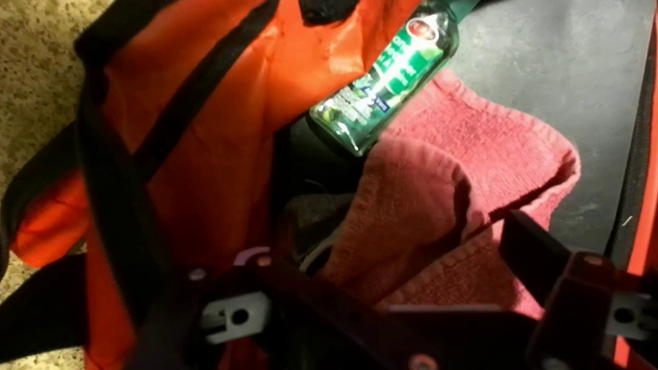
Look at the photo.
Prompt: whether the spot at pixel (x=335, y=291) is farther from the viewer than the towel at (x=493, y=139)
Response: No.

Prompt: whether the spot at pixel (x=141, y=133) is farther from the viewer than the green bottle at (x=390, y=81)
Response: No.

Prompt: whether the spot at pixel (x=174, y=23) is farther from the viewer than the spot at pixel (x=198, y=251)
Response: No.

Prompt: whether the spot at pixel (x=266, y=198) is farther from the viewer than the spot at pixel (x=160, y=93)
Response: Yes.

